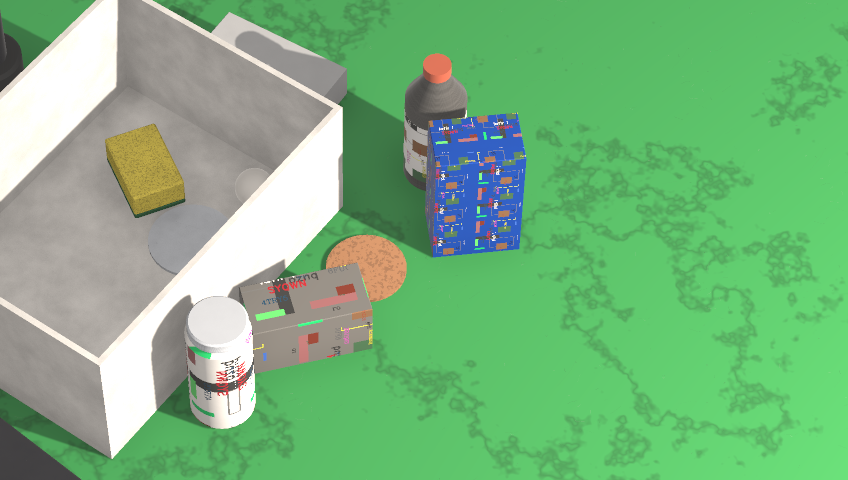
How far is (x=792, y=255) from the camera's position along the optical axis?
301.8cm

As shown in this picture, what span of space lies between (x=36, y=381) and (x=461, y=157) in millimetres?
491

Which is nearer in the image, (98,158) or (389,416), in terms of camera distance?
(389,416)

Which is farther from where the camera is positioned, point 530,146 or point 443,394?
point 530,146

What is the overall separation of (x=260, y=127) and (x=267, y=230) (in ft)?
0.549

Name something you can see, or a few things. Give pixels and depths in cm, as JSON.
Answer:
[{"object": "coaster", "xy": [182, 235], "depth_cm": 300.9}]

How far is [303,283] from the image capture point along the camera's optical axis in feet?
9.495

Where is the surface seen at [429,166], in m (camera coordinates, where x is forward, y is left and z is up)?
(2.947, -0.006, 0.077)

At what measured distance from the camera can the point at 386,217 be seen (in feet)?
9.966

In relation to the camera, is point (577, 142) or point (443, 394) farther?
point (577, 142)

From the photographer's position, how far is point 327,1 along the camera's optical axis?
3222mm

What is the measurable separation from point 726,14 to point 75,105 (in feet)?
2.484

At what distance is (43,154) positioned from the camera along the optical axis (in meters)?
3.045

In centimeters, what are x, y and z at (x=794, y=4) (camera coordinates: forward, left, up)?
(323.3, -42.9, 27.2)

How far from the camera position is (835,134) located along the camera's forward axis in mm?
3119

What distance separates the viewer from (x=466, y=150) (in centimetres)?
289.2

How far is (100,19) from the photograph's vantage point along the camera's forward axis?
3.005 m

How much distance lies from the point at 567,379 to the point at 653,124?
0.360 metres
